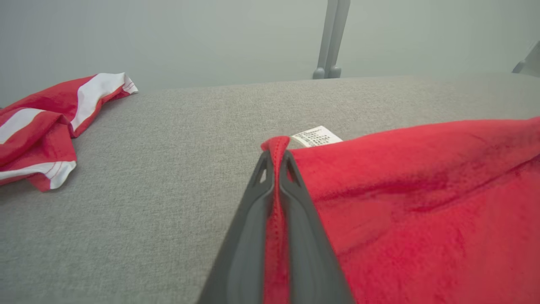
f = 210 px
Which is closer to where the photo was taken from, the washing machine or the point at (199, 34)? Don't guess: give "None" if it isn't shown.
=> None
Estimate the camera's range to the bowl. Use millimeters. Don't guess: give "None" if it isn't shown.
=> None
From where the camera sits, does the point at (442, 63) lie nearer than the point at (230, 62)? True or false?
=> false
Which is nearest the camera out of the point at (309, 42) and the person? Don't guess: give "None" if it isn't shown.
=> None
